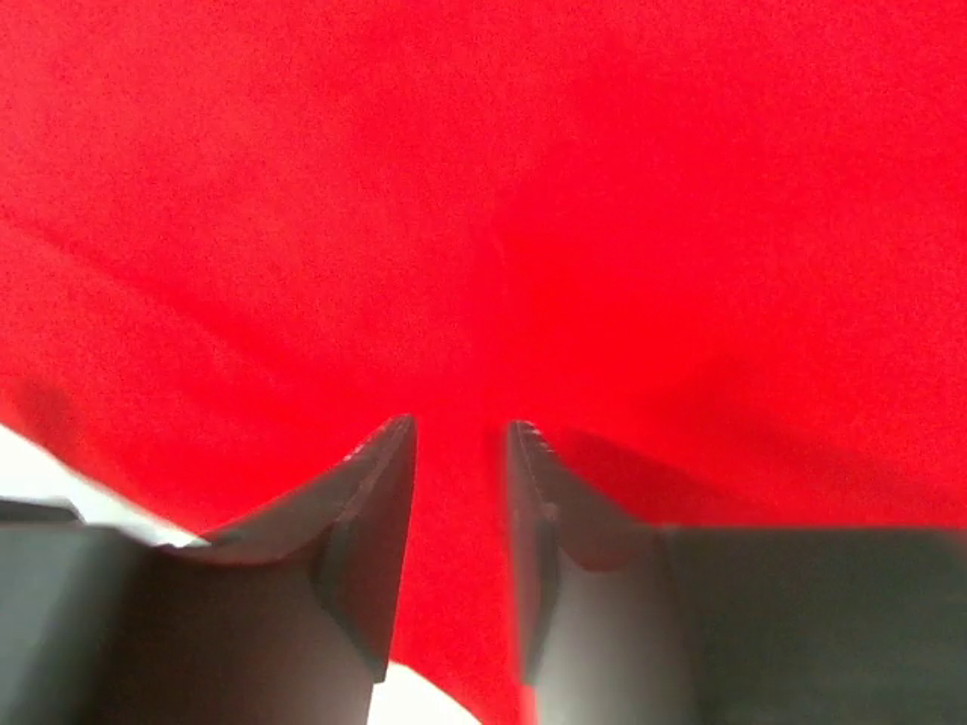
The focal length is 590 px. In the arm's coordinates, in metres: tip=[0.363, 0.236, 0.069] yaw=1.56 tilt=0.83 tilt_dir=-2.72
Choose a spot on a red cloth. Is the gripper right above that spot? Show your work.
Red cloth: at (659, 230)
Where the gripper would land: (528, 401)
Offset right in the picture ~ 0.039 m
Offset up in the picture ~ 0.053 m
Picture right, in the arm's axes = (cos(yaw), sin(yaw)) = (cos(1.56), sin(1.56)) = (0.011, 1.000)
Picture up, in the arm's axes = (-sin(yaw), cos(yaw)) = (-1.000, 0.011)
Move = offset right * picture right + offset up * picture up = 0.039 * (0.011, 1.000) + 0.053 * (-1.000, 0.011) = (-0.053, 0.040) m
Goal = tip + move = (0.363, 0.236) + (-0.053, 0.040) = (0.310, 0.276) m
Length of the move = sqrt((-0.053)**2 + 0.040**2) = 0.066 m
Lined up (within 0.02 m)? 0.066 >= 0.02, so no
